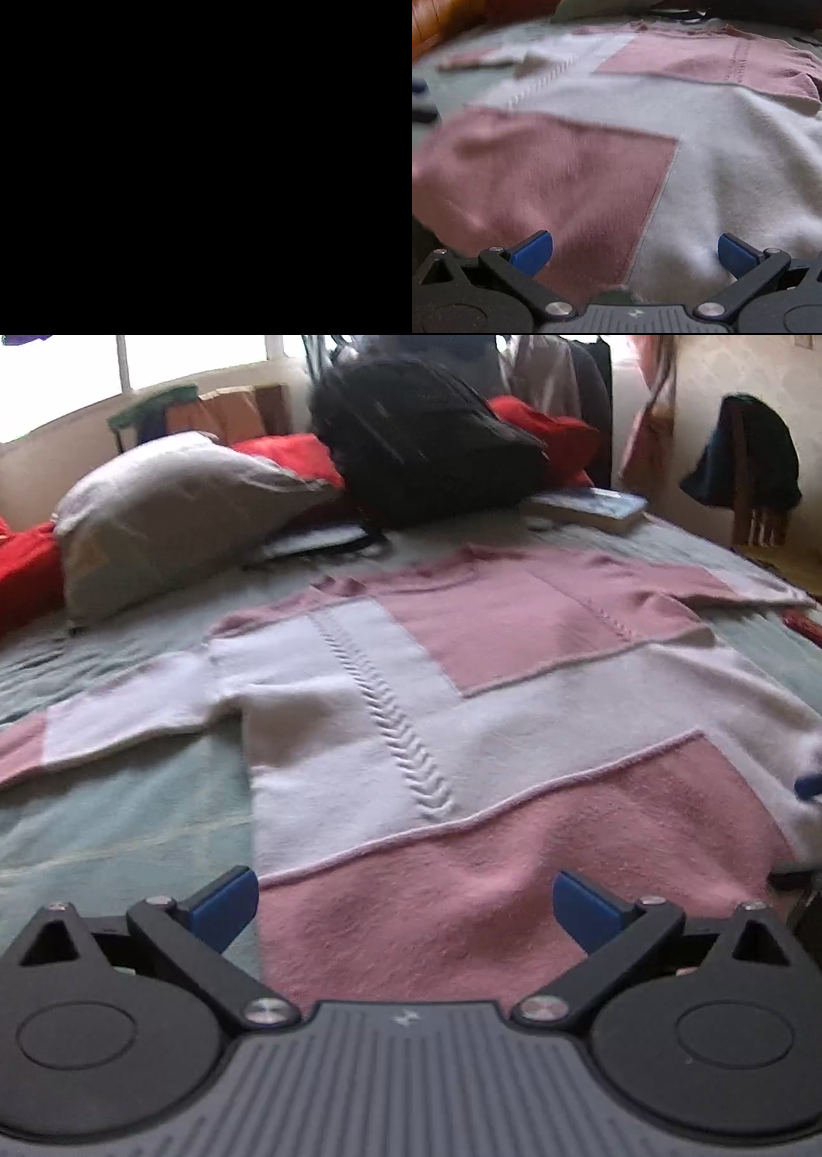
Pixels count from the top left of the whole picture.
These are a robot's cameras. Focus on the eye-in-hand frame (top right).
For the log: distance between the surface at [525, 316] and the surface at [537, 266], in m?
roughly 0.064m
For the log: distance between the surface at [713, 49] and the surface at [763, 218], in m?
roughly 0.357m
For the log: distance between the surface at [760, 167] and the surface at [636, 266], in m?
roughly 0.124m
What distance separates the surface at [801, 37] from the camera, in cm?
roughly 51.3cm
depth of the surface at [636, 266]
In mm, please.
roughly 143mm
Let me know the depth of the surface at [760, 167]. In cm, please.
roughly 18.2cm
